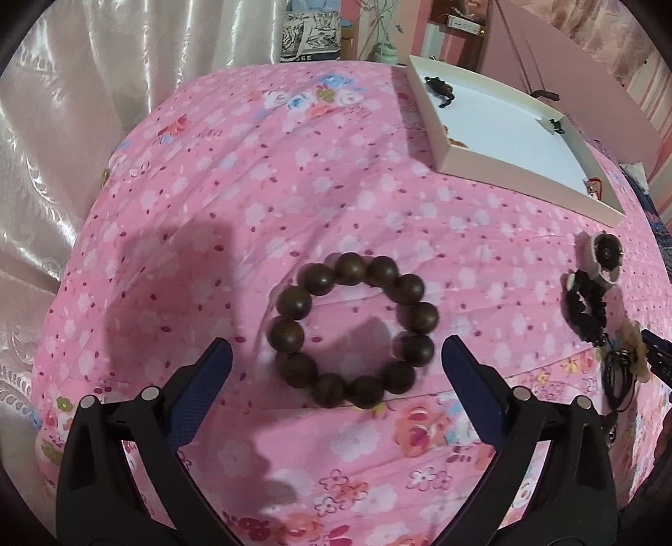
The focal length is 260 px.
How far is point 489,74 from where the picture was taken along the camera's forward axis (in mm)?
734

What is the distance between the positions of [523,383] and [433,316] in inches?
3.62

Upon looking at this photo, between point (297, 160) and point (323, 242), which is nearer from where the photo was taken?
point (323, 242)

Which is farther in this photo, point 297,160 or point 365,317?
point 297,160

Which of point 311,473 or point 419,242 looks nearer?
point 311,473

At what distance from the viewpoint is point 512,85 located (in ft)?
2.44

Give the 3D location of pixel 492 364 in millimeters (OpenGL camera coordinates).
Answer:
(105, -64, -141)

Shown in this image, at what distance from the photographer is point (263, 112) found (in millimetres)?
225

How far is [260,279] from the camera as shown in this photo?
0.523ft

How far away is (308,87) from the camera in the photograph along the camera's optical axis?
243 millimetres

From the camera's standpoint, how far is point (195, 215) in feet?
0.49

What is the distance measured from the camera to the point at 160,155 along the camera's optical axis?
203 millimetres

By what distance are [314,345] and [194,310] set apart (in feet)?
0.26

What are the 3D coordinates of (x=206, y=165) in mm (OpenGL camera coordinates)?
(-113, 90, -194)

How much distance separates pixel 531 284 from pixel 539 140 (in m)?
0.28

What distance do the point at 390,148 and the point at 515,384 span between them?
0.22 metres

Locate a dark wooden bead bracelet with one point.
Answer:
[353, 332]

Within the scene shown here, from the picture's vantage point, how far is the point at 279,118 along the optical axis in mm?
216
